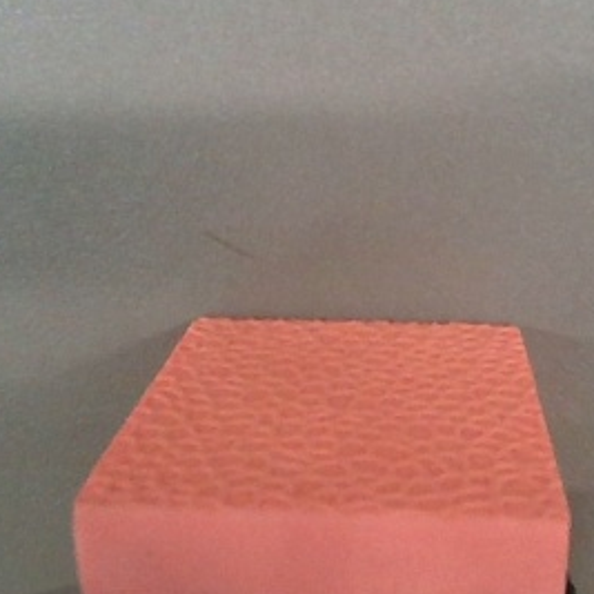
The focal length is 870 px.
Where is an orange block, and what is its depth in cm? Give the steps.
Position in the image: (325, 495)
Opposite edges: (93, 473), (564, 487)
Span in pixels = sqrt((564 - 93)^2 + (487 - 473)^2) = 471 px
Actual span ≈ 5.9 cm
Depth = focal length * actual span / span in pixels = 870 * 5.9 / 471 = 10.9 cm
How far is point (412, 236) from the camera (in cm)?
15.1
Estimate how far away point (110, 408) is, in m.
0.163
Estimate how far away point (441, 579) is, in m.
0.104
